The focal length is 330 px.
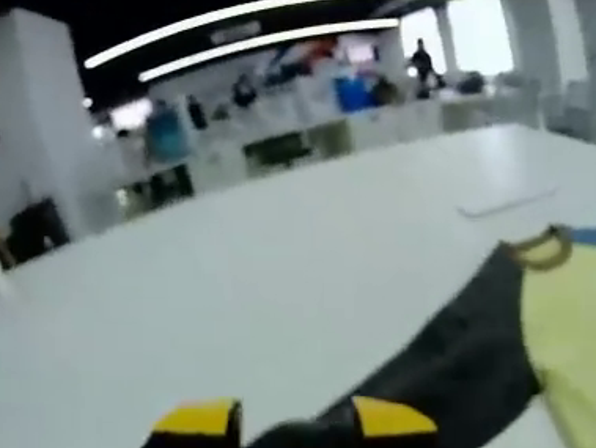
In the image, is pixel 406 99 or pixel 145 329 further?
pixel 406 99

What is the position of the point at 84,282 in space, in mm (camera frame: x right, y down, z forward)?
(-477, 118, 627)

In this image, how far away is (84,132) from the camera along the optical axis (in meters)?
2.592

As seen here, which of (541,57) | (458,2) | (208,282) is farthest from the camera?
(458,2)

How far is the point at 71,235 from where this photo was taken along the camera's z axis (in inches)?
84.39

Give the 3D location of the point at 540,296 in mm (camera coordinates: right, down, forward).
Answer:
(270, 72, 294)

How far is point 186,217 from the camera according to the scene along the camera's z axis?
848mm

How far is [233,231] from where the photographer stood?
0.672 m

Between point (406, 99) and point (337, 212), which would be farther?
point (406, 99)

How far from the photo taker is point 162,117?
2101 millimetres

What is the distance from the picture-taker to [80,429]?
25.5 centimetres

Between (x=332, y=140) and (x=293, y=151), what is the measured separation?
1.884 feet

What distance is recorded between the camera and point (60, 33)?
225.1 centimetres

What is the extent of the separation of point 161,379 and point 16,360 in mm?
352

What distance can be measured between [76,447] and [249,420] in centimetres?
20.0

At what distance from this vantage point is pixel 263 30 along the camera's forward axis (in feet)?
19.072

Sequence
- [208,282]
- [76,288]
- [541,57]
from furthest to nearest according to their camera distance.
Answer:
[541,57]
[76,288]
[208,282]

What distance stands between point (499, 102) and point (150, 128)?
8.105 ft

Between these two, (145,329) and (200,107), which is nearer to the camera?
(145,329)

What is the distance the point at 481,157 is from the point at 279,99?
1747mm

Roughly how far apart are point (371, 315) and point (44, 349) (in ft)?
1.706

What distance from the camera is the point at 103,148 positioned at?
2.131 meters

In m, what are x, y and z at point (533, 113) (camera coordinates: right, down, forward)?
(1.764, -0.883, 1.963)
